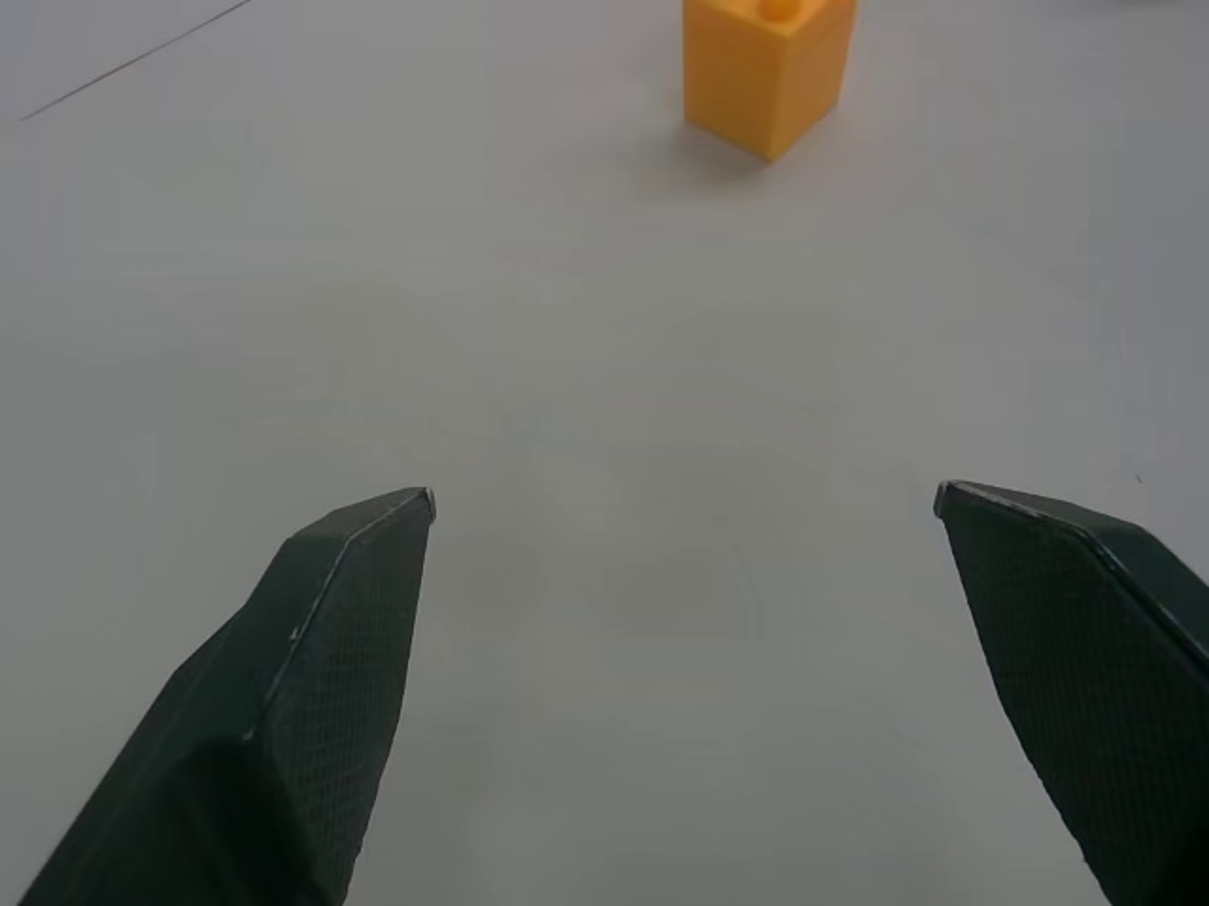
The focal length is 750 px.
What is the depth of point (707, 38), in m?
0.173
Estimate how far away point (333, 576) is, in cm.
6.7
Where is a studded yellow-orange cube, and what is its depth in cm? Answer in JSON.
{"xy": [766, 61], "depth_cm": 16.7}
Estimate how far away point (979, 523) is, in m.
0.090
